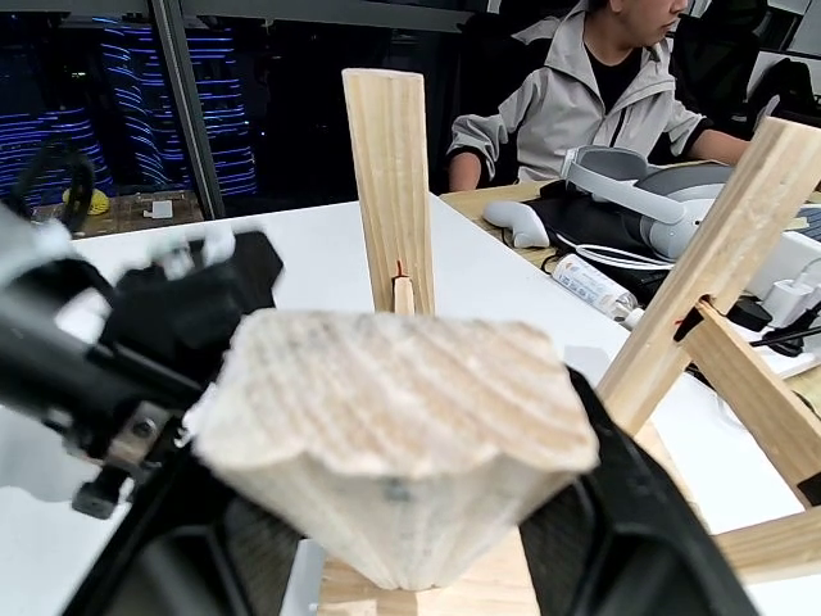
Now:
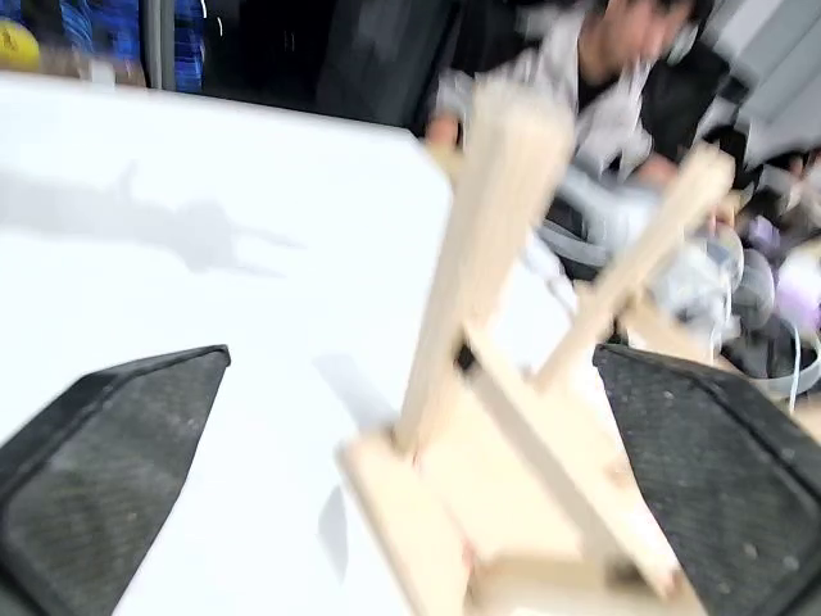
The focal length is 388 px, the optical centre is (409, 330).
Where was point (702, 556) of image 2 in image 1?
on the gripper
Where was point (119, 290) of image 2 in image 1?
hidden
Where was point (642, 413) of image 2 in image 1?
on the gripper
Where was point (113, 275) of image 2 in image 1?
hidden
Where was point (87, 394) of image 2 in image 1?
on the gripper
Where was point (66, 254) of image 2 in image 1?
hidden
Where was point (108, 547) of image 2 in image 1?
on the gripper
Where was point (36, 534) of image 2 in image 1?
on the gripper
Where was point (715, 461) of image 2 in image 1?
on the gripper
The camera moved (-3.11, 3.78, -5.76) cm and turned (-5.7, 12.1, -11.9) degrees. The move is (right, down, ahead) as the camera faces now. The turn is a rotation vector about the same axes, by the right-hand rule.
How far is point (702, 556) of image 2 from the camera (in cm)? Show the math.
Match in image 1: it moves with the camera, so can't triangulate
Depth by eye ≈ 6.2 cm
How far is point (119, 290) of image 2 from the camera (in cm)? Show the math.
Match in image 1: hidden, so can't triangulate
Depth by eye ≈ 29.2 cm
